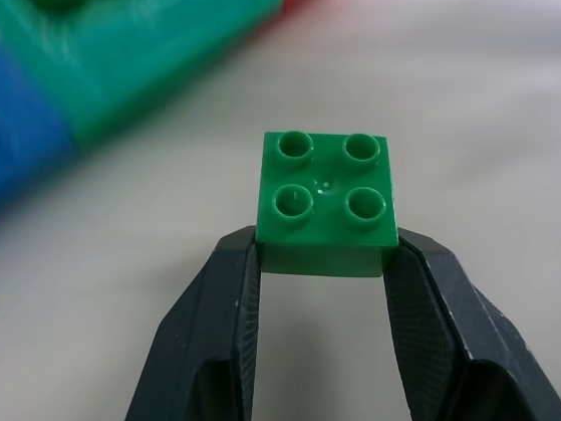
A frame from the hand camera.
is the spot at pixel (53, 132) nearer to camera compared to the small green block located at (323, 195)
No
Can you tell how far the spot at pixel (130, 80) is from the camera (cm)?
14.4 cm
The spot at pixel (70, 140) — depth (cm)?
13.5 cm
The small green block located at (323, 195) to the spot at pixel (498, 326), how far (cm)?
4.6 cm
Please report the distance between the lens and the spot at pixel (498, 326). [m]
0.062 m
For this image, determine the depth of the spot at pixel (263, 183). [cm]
9.5 cm
